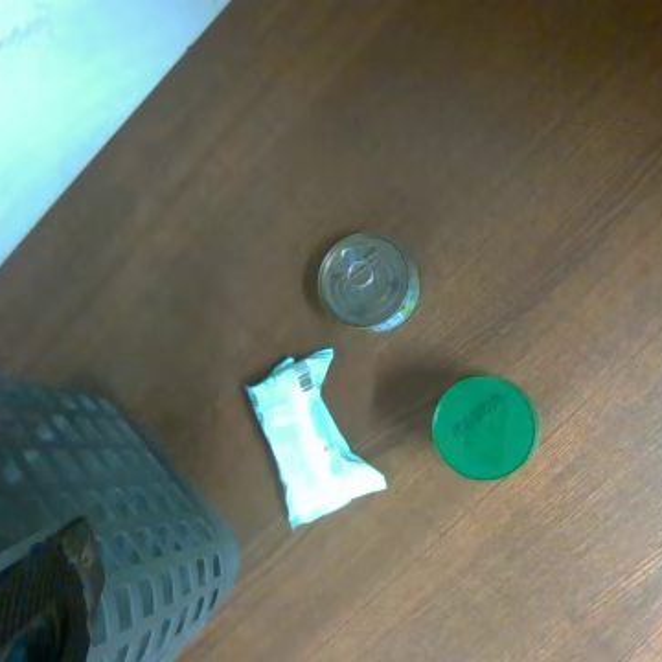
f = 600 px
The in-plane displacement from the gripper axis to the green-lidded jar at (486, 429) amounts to 0.050 m right and 0.142 m down.
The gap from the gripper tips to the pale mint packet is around 0.370 m.
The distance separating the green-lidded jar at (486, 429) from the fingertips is 0.286 m.
